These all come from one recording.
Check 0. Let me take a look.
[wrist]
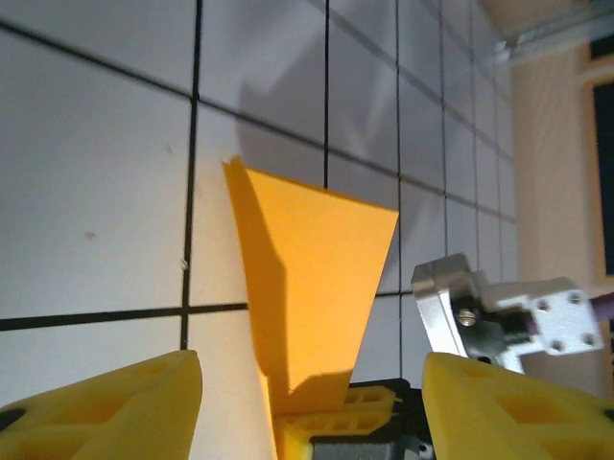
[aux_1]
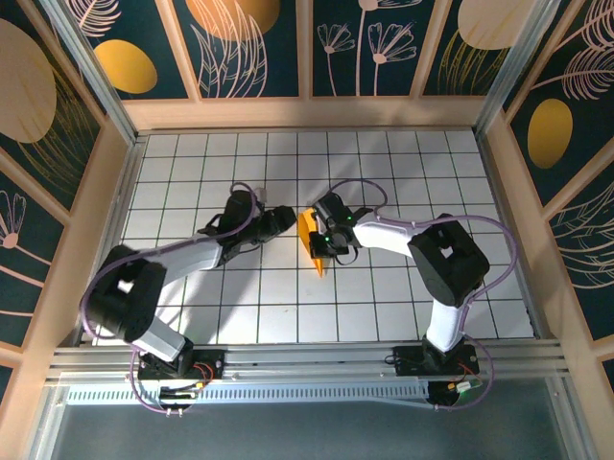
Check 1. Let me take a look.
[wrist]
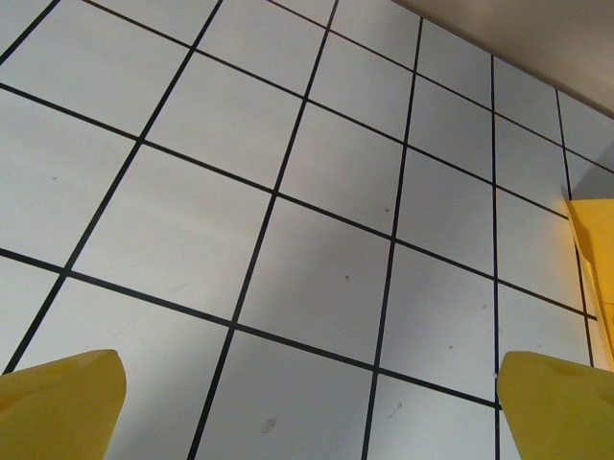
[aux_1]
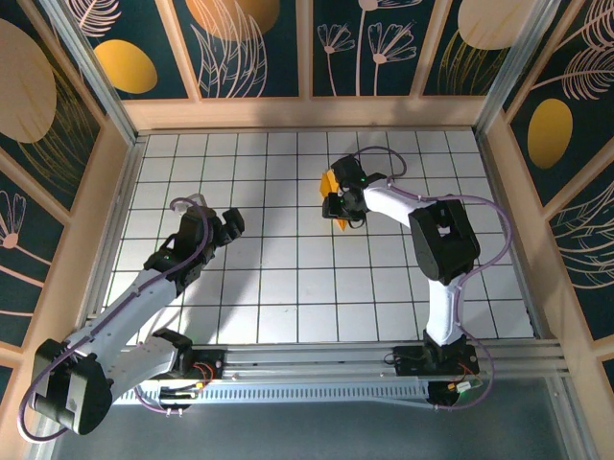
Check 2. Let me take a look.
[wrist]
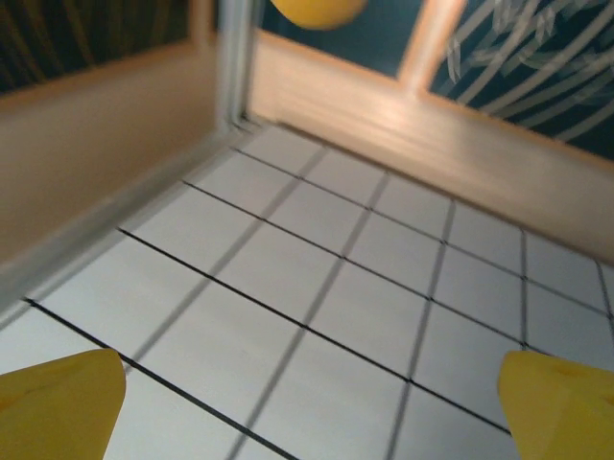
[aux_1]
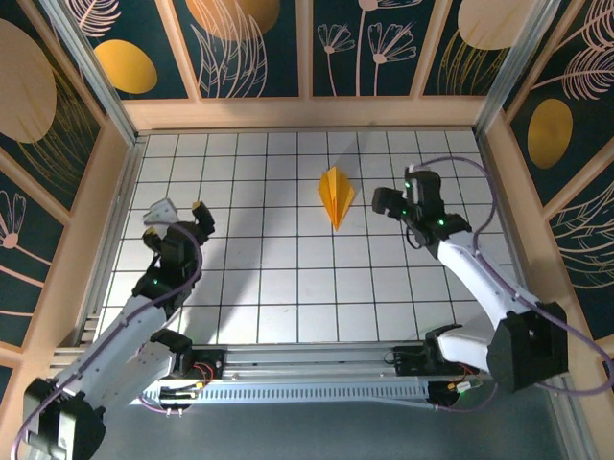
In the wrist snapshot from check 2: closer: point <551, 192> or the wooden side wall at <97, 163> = The wooden side wall at <97, 163>
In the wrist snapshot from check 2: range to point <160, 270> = 14 inches
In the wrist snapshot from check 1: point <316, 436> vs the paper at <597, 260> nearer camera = Point <316, 436>
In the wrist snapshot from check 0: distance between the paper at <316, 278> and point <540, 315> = 3 inches
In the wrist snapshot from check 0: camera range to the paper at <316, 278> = 7 inches
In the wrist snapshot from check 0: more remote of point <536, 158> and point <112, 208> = Point <536, 158>
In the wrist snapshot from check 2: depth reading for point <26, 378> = 3 inches
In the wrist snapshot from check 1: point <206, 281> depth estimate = 9 inches
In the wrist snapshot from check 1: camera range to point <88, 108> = 10 inches
